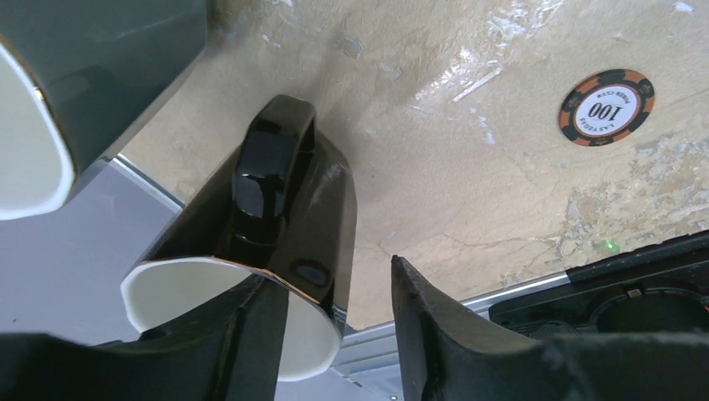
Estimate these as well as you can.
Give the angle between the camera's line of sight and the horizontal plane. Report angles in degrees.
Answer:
About 47 degrees
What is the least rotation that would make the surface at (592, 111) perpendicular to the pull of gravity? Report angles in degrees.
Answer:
About 0 degrees
